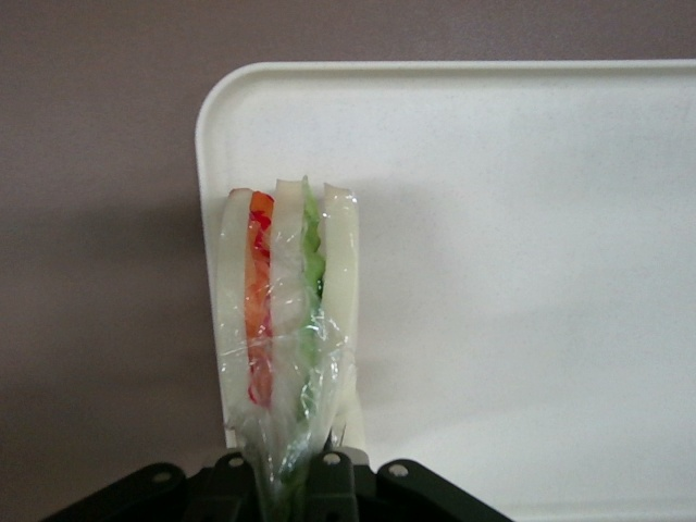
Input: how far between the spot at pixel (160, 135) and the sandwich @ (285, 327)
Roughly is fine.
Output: Approx. 127 millimetres.
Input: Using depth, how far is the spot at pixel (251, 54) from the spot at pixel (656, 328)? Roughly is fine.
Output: Approx. 256 millimetres.
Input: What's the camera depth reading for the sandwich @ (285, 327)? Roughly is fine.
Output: Approx. 133 millimetres.
